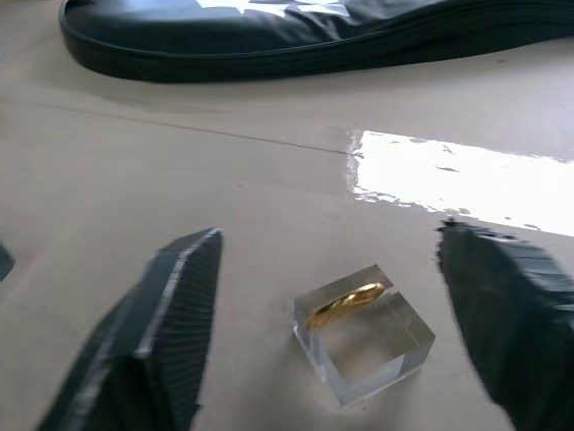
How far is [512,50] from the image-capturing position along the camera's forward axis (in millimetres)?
309

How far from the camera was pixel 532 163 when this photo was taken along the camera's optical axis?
0.649ft

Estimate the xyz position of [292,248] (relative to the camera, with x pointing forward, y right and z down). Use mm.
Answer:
(155, 2, 13)

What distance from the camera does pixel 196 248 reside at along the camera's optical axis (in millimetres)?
86

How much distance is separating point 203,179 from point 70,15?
0.22 meters

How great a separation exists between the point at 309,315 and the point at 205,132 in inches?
5.58

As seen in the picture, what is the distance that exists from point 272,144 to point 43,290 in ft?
0.41

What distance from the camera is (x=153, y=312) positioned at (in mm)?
66

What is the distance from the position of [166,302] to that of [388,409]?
0.08 meters

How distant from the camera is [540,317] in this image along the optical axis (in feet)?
0.21

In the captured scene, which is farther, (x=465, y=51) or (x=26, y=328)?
(x=465, y=51)

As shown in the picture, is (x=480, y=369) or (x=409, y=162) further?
(x=409, y=162)

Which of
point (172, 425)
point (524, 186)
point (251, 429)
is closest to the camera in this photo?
point (172, 425)

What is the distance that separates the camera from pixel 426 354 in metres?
0.12

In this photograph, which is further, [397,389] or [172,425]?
[397,389]

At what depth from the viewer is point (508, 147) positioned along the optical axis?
0.686ft

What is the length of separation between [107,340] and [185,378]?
0.02 m

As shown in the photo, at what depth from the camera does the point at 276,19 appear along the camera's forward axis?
268 mm

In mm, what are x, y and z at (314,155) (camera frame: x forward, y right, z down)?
(206, 14, -31)

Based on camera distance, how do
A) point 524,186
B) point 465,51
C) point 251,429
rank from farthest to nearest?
point 465,51 → point 524,186 → point 251,429

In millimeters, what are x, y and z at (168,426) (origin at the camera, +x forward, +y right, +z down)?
(66, -19, 35)

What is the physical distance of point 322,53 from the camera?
26.2 centimetres

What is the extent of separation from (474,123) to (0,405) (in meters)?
0.24
